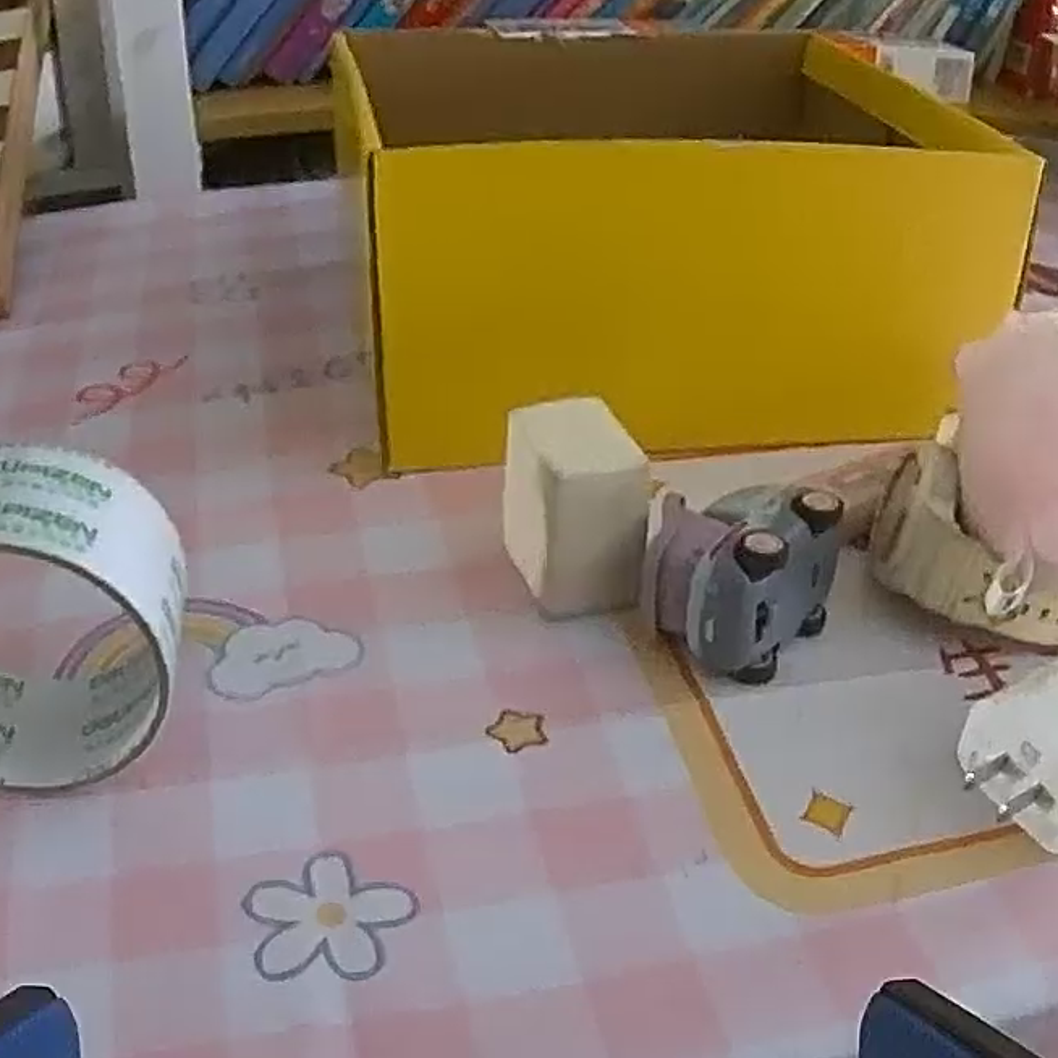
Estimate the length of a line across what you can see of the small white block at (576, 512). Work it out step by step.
True span ≈ 6.3 cm
Opposite edges: (576, 398), (576, 613)
Apparent span = 613 − 398 = 215 px
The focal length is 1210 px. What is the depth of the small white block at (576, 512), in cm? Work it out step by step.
Depth = focal length × true span ÷ apparent span = 1210 × 6.3 ÷ 215 = 35.5 cm
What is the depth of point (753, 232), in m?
0.372
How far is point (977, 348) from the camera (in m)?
0.349
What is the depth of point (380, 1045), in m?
0.250
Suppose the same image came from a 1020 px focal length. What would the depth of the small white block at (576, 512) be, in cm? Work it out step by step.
Depth = focal length × true span ÷ apparent span = 1020 × 6.3 ÷ 215 = 29.9 cm
